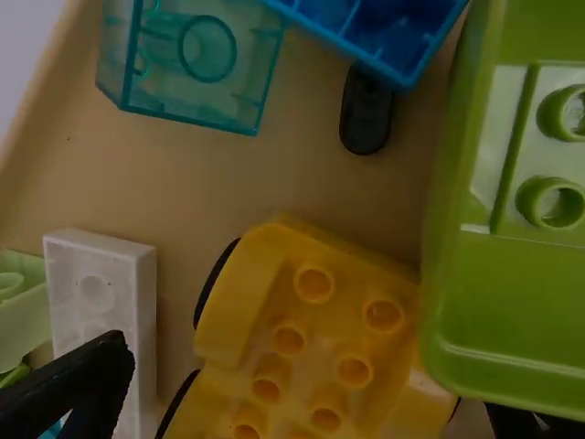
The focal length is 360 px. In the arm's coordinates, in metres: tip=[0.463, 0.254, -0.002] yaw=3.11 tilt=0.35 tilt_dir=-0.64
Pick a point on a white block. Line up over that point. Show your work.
White block: at (101, 320)
Spot straight below the gripper: (302, 352)
Gap right in the image ≈ -0.064 m
Gap up in the image ≈ 0.002 m
Image right, in the arm's axes = (cos(yaw), sin(yaw)) = (cos(3.11), sin(3.11)) = (-1.000, 0.032)
Image up, in the arm's axes = (-sin(yaw), cos(yaw)) = (-0.032, -1.000)
Move = gap right · image right + gap up · image up = -0.064 · (-1.000, 0.032) + 0.002 · (-0.032, -1.000) = (0.064, -0.004) m
Target = tip + move = (0.463, 0.254) + (0.064, -0.004) = (0.527, 0.250) m
Distance to move = √(0.064² + (-0.004)²) = 0.064 m
Already lined up (within 0.02 m)? 0.064 ≥ 0.02, so no
